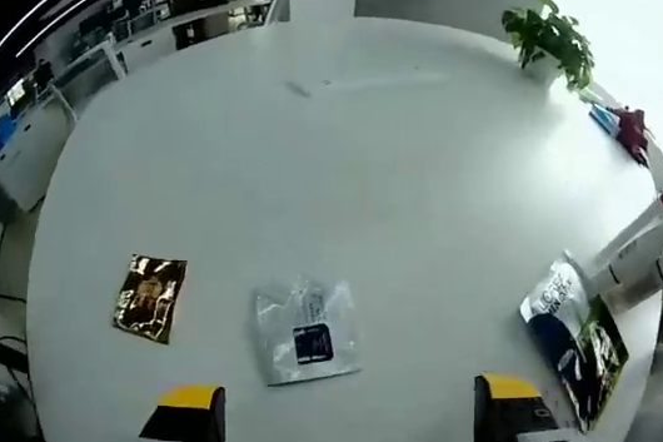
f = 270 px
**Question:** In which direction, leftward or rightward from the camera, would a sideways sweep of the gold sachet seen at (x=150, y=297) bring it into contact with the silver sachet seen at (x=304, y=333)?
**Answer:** rightward

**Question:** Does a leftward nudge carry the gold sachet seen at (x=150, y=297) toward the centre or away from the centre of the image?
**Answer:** away from the centre

